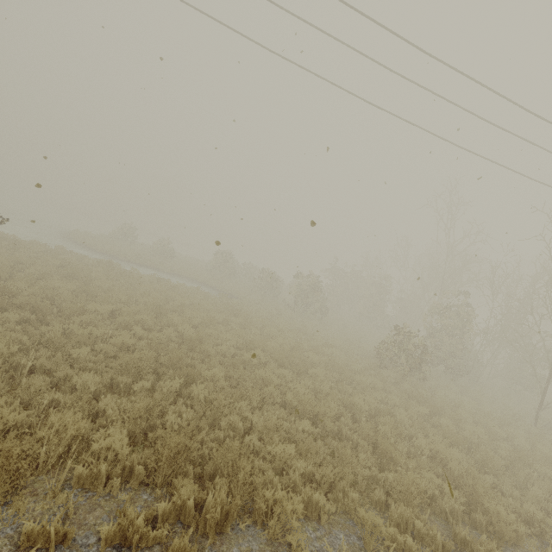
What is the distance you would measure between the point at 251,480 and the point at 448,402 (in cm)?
1061

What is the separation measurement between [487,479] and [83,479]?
8967 mm

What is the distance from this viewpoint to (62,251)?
55.6 feet

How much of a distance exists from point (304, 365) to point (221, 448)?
6485mm

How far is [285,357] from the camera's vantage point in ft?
34.1

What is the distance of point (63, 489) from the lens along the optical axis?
378 cm

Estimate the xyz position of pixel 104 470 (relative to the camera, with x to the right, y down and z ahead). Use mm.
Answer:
(-2423, 2753, 3906)

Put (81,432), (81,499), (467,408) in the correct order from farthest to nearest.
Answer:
(467,408) → (81,432) → (81,499)

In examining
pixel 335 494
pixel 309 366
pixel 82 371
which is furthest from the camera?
pixel 309 366

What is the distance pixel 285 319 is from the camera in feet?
60.7

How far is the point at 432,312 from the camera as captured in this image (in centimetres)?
1628

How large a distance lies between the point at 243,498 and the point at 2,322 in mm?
7521

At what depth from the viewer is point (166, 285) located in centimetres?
1590

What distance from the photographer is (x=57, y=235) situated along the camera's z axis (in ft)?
82.7

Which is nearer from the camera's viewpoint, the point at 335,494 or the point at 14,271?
the point at 335,494

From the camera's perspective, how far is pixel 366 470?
602 cm

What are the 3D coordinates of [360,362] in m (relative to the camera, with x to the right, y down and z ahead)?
(4.37, 4.50, 14.34)

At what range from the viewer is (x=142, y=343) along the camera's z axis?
8.34m

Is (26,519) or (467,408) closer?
(26,519)

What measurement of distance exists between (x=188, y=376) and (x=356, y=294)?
2823 centimetres

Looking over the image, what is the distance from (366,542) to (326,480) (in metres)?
1.20

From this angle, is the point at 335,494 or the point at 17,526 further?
the point at 335,494
